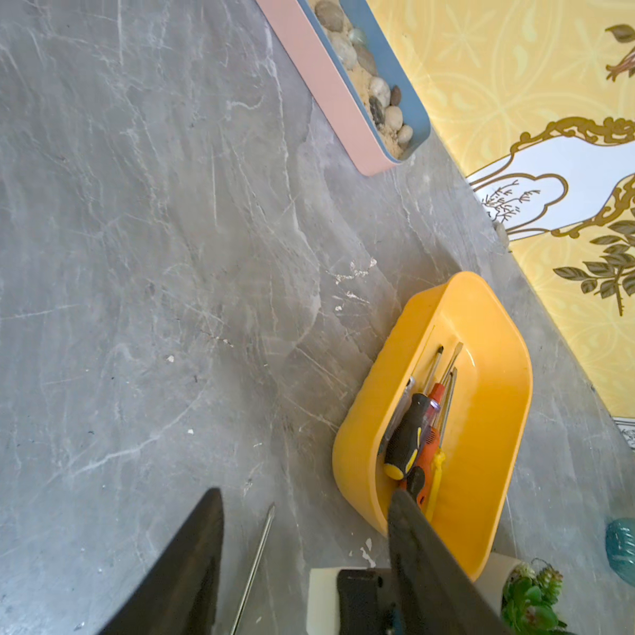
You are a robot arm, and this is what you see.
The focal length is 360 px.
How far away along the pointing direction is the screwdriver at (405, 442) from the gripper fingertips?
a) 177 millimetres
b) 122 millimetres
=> a)
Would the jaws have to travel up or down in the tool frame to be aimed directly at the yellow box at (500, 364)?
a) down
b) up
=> a)
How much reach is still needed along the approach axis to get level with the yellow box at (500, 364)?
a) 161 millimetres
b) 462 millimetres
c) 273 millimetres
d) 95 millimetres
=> c)
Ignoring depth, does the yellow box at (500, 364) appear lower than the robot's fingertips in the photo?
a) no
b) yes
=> a)
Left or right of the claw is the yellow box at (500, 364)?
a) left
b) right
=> b)
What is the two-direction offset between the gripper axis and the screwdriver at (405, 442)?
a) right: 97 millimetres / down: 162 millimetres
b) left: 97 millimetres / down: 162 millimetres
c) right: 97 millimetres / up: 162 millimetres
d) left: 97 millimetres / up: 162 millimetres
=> a)
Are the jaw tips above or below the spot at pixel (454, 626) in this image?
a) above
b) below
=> a)
